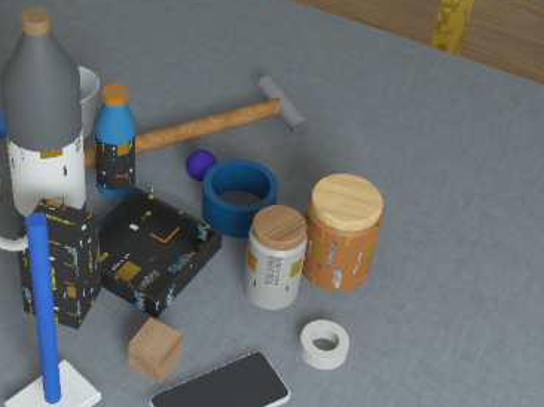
Which has the larger distance to the camera, the surface at column 299, row 116 or the block seen at column 155, row 349? the surface at column 299, row 116
Depth estimate for the surface at column 107, row 210, please. No need to be exact. 124 centimeters
Find the distance between the surface at column 182, row 260 and the camera. No need to be exact. 119 centimeters
How much distance lies between the bottle seen at column 43, row 119 and the block seen at column 155, row 349, point to point? No need to be exact. 28 centimeters
